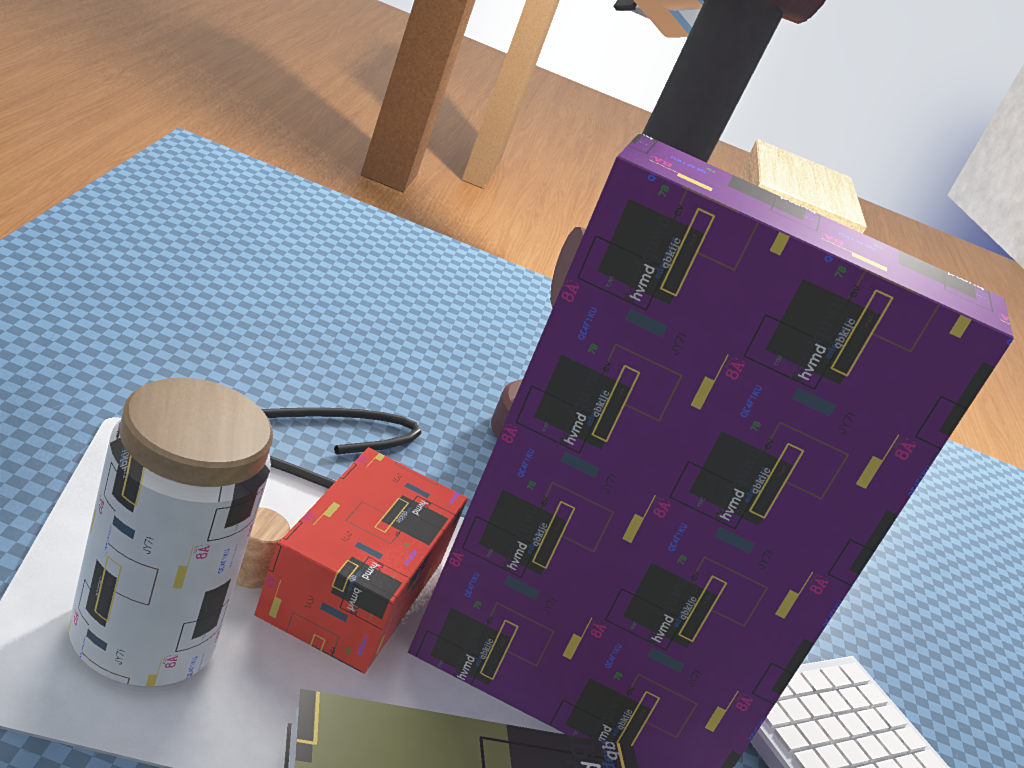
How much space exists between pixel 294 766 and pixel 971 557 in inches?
27.37

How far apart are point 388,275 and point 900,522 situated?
20.48 inches

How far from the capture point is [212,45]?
381.2 cm

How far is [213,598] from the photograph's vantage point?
0.592m

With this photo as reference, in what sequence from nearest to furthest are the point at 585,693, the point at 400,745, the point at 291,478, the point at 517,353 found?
the point at 400,745, the point at 585,693, the point at 291,478, the point at 517,353

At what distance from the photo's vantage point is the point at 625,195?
548mm

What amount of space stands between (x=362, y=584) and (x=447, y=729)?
9.1cm

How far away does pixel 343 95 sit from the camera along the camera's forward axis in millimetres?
3850

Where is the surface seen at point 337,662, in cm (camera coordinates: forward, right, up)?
(67.2, -10.0, -15.9)

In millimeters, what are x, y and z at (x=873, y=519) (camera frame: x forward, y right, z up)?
(576, 177, -66)

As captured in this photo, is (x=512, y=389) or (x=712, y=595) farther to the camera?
(x=512, y=389)

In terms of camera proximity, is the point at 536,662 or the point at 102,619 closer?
the point at 102,619

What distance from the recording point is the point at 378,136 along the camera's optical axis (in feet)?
10.733

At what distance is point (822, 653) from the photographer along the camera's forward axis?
33.33 inches

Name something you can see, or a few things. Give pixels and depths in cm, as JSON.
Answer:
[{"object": "jar", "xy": [169, 530], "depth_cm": 55.2}]

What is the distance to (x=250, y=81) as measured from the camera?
3.658 m

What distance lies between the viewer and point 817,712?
75.8 centimetres

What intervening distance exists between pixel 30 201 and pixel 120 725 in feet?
7.320
